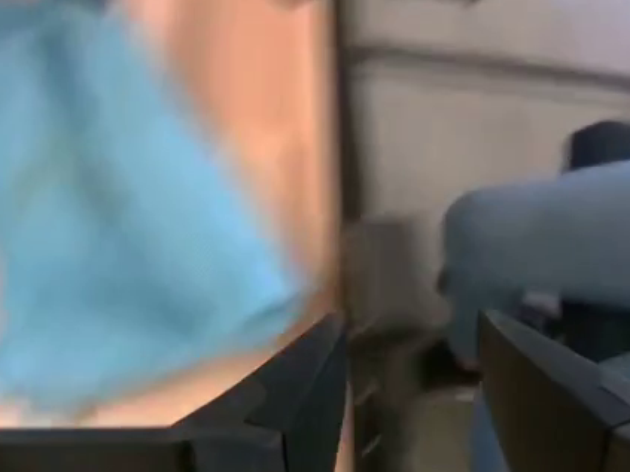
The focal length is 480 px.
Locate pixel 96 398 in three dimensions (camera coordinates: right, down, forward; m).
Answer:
(-0.085, 0.064, 0.195)

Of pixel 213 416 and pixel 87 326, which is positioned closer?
pixel 213 416

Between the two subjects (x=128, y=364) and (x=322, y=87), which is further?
(x=322, y=87)

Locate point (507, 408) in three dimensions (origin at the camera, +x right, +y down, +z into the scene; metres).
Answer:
(0.035, 0.032, 0.084)

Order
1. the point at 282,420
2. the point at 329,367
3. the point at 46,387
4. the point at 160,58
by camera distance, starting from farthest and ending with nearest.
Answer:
the point at 160,58 → the point at 46,387 → the point at 329,367 → the point at 282,420

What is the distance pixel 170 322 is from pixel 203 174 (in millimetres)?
69

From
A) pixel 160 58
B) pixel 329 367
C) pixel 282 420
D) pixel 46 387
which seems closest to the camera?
pixel 282 420

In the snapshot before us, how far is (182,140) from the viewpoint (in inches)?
9.26

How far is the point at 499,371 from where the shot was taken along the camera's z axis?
0.286 ft

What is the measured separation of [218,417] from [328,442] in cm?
2.8

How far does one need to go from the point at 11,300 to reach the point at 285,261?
0.110 metres

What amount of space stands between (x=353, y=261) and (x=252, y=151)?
7.3 cm

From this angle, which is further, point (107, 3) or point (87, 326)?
point (107, 3)

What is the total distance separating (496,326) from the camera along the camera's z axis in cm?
9.2

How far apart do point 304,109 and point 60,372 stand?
0.161 m

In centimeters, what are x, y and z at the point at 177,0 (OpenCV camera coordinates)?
(-7.1, -12.3, 26.2)

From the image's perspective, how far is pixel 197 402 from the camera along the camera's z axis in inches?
7.85

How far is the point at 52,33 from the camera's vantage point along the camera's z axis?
242 mm

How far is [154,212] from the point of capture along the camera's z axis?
22.3cm

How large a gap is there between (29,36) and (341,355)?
0.233m

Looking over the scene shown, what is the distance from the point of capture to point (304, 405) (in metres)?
0.066

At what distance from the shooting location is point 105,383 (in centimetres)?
19.7

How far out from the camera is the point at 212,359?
0.205 metres
